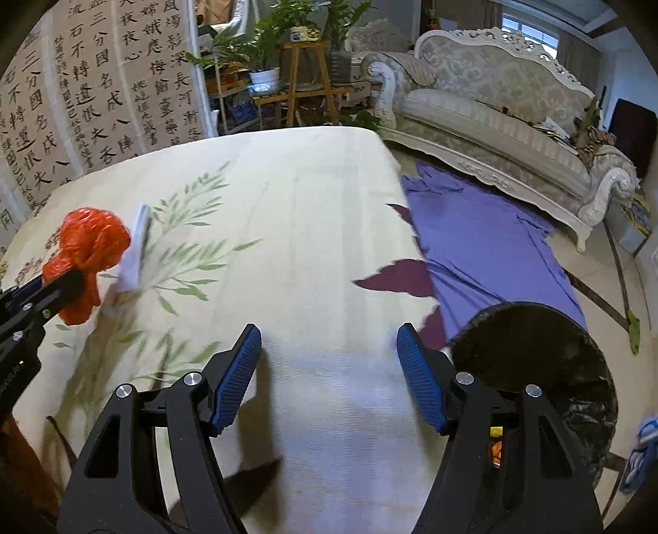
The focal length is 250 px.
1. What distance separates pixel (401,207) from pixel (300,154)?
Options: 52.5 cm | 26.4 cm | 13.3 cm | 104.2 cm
13.3 cm
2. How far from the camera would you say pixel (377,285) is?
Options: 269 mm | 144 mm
144 mm
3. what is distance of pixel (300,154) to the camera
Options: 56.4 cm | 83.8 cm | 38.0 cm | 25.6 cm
25.6 cm
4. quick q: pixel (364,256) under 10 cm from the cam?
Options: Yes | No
No
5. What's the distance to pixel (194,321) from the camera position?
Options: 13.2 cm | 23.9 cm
13.2 cm
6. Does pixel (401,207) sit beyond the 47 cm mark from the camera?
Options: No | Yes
No
